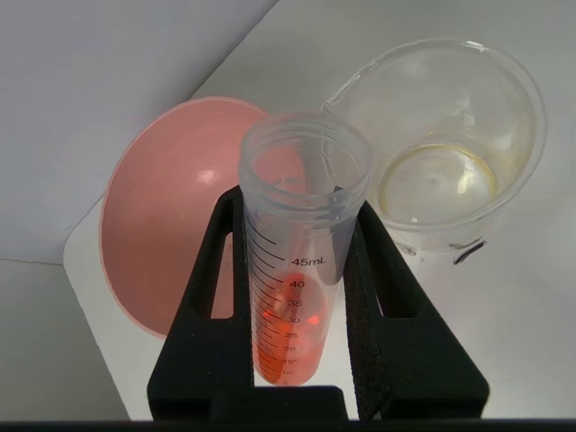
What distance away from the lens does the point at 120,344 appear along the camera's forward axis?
325mm

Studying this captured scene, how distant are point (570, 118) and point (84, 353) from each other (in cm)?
59.2

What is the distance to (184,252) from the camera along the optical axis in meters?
0.291

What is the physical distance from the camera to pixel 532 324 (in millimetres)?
223

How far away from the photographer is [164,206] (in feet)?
0.950

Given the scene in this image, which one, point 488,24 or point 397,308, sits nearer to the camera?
point 397,308

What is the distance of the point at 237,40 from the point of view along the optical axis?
0.334m

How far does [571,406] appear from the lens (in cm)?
21.0

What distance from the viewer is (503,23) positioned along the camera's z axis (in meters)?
0.257

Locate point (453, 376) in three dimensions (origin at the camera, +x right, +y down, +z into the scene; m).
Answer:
(0.028, 0.027, 0.068)

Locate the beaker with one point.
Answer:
(443,150)

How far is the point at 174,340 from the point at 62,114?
272 mm

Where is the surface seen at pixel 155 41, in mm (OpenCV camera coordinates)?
(-101, -133, 285)

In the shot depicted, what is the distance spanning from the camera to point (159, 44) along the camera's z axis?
0.289 metres

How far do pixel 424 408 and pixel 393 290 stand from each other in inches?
1.14

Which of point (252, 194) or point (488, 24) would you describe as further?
point (488, 24)

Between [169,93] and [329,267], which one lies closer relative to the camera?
[329,267]

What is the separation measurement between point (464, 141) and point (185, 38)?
0.219m
